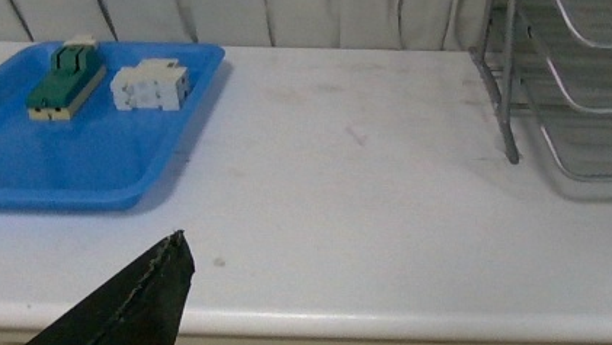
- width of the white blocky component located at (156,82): 3.3in.
